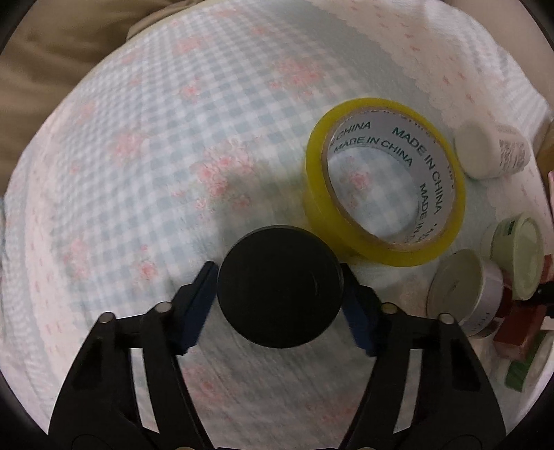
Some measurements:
Query: What's the depth to the spot at <237, 251>?
(1) 4.3 cm
(2) 8.5 cm
Result: (2)
Query: Is it the case that the spot at <118, 251> is closer to the camera than the spot at <233, 378>?
(1) Yes
(2) No
Result: (2)
Query: For my depth test, please say which of the spot at <310, 82> and the spot at <270, 352> is the farther object.
(1) the spot at <270, 352>
(2) the spot at <310, 82>
Result: (2)
